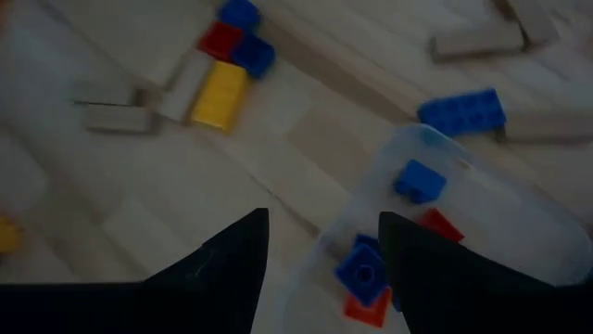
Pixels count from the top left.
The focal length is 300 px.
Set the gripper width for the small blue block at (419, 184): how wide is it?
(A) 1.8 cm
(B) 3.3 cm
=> B
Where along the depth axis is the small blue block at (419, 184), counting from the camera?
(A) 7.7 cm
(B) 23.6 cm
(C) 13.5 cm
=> B
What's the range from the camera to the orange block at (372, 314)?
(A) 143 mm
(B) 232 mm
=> B
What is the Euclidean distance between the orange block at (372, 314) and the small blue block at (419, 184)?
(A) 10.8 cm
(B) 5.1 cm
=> A
